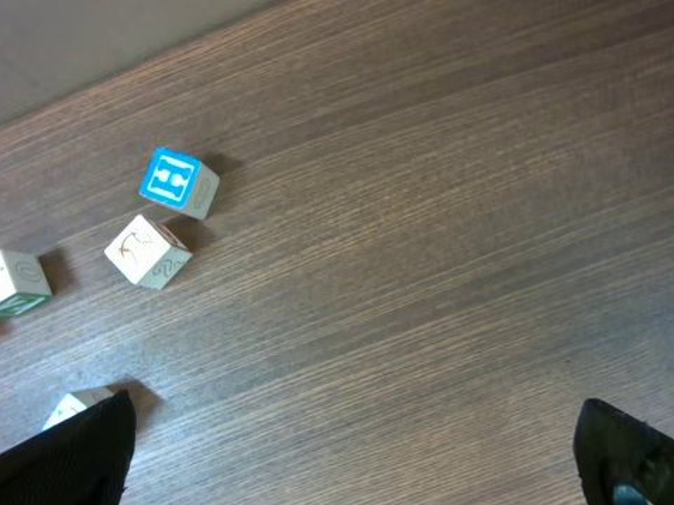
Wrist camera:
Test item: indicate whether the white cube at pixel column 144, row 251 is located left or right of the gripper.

From what I can see, left.

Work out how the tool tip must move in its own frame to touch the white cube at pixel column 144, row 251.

It's 121 mm left, 36 mm down and 164 mm forward in the gripper's frame.

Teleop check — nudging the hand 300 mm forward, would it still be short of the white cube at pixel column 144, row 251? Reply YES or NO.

NO.

